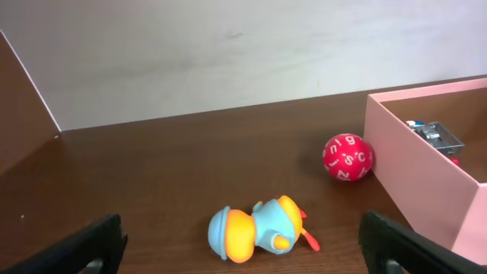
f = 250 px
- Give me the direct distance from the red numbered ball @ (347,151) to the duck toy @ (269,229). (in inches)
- About 5.8 in.
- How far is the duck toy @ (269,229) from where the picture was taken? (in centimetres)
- About 24.9 cm.
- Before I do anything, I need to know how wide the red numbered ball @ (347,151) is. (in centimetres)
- About 6.4 cm.
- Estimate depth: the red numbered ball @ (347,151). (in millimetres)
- About 318 mm.
